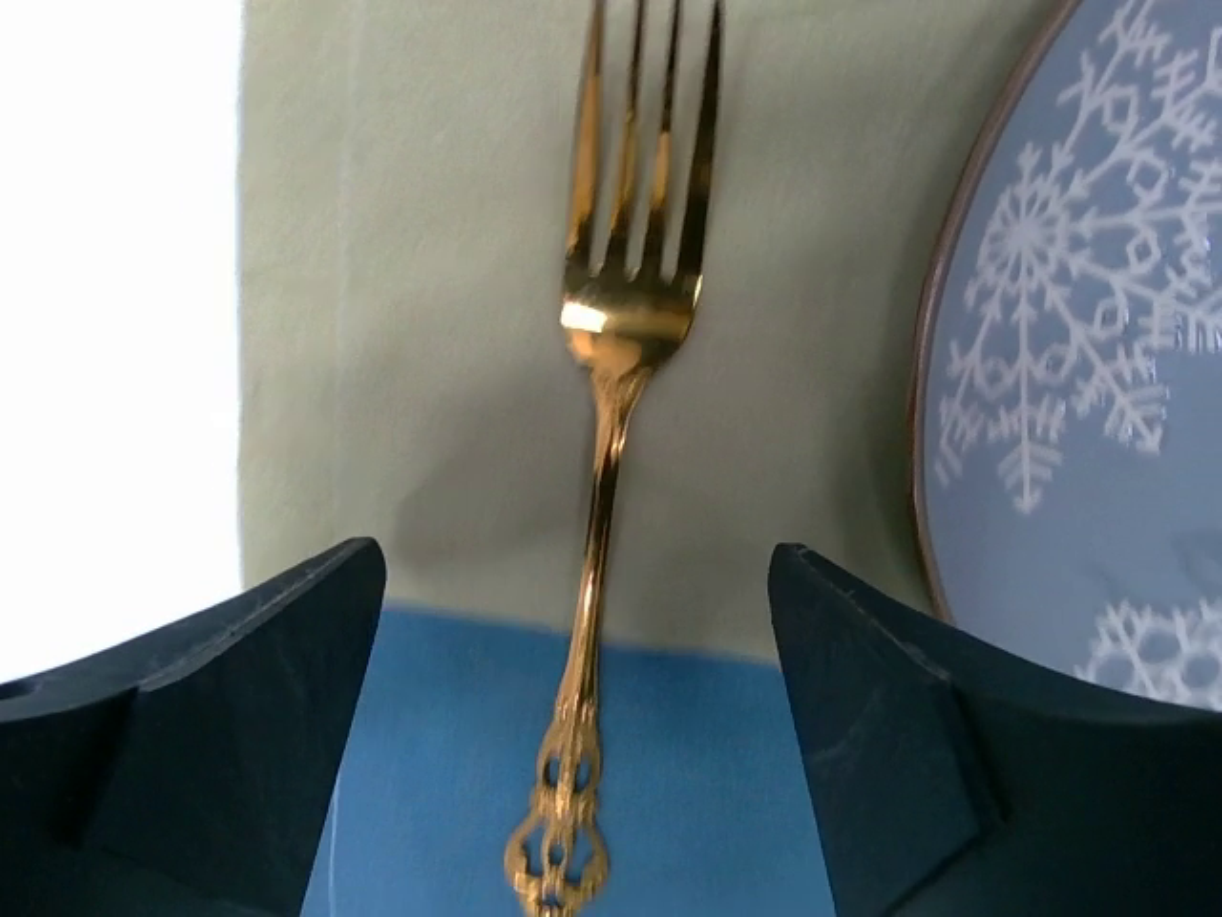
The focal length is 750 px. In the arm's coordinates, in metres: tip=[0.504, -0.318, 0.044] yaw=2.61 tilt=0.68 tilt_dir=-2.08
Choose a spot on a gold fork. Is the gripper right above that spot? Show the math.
Gold fork: at (606, 438)
Going straight down, the gripper lands at: (577, 543)
Offset right in the picture ≈ 0.007 m
Offset up in the picture ≈ 0.022 m
Picture right, in the arm's axes = (cos(yaw), sin(yaw)) = (cos(2.61), sin(2.61)) = (-0.862, 0.507)
Picture up, in the arm's axes = (-sin(yaw), cos(yaw)) = (-0.507, -0.862)
Move = offset right * picture right + offset up * picture up = 0.007 * (-0.862, 0.507) + 0.022 * (-0.507, -0.862) = (-0.017, -0.015) m
New position = tip + move = (0.504, -0.318) + (-0.017, -0.015) = (0.487, -0.333) m
Distance to move = sqrt((-0.017)^2 + (-0.015)^2) = 0.023 m
Lined up (within 0.02 m)? 0.023 >= 0.02, so no
